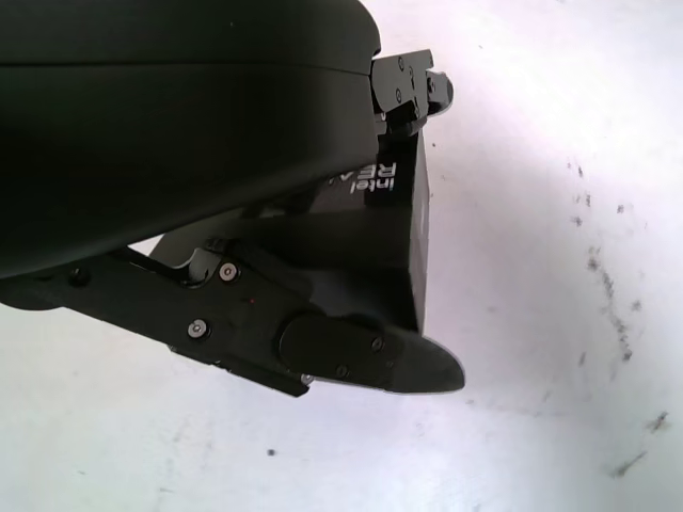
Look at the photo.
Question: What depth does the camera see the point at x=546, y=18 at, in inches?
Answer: Approx. 12.5 inches.

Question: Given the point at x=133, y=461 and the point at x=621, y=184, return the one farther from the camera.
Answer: The point at x=621, y=184.

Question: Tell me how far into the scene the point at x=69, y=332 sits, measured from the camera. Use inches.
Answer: Approx. 8.6 inches.

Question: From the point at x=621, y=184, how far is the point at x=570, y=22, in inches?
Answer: Approx. 6.0 inches.

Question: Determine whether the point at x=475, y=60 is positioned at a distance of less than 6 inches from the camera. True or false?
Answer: False.

